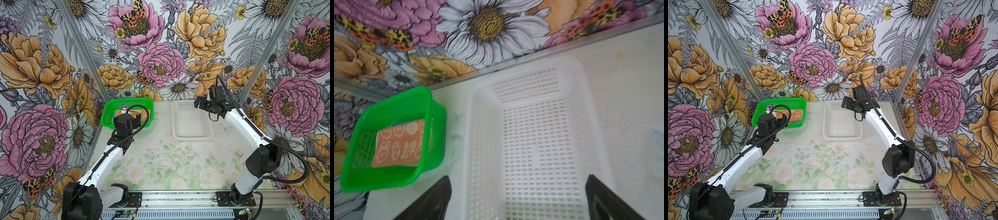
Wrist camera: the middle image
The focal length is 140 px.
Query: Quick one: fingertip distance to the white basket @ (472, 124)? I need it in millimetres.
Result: 248
